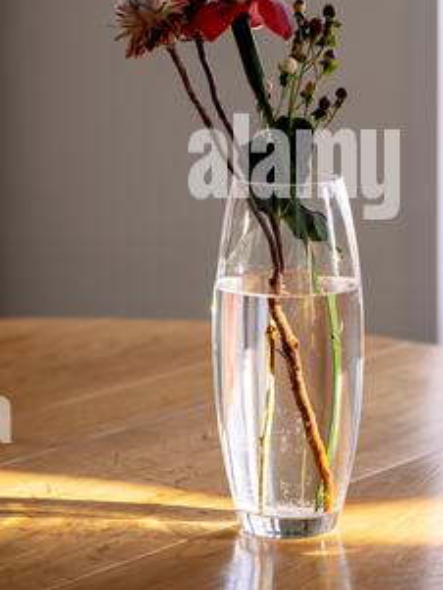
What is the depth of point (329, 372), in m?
1.288
